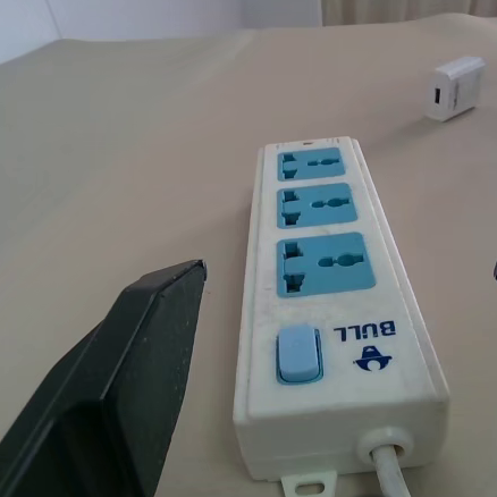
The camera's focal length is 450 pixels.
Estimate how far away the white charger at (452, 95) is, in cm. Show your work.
Physical size ≈ 4.6 cm
Endpoints: (447, 119), (460, 58)
Apparent size = sqrt((460 - 447)^2 + (119 - 58)^2) = 62 px
Distance from the camera = focal length * physical size / apparent size = 450 * 4.6 / 62 = 33.4 cm
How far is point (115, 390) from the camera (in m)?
0.06
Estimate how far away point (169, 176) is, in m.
0.29
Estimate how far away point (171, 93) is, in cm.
43.5
